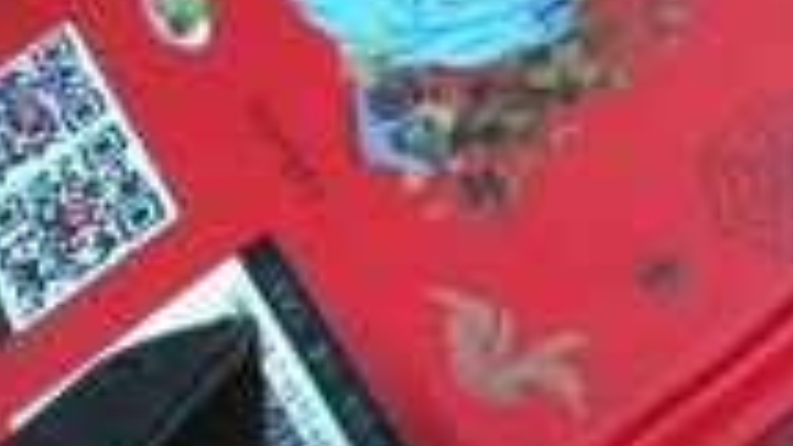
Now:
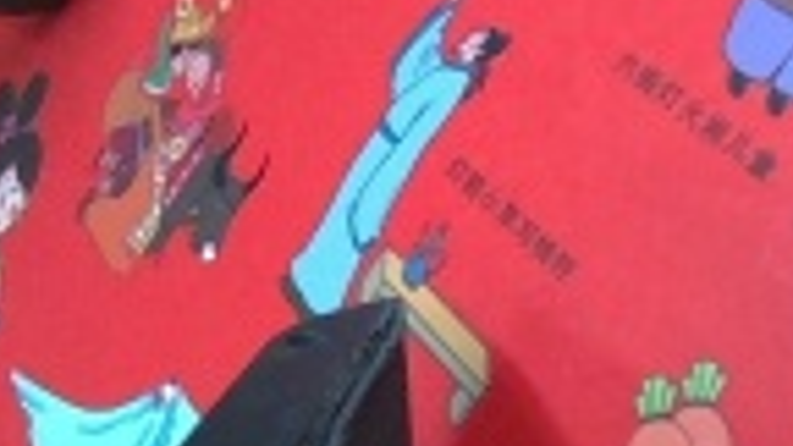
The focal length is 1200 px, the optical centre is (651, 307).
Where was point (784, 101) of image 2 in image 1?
moved
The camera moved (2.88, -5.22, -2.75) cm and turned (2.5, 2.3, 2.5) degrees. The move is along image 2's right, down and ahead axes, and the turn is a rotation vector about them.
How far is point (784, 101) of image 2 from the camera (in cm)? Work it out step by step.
Match in image 1: it moved, so can't triangulate
Depth by eye: about 8.4 cm
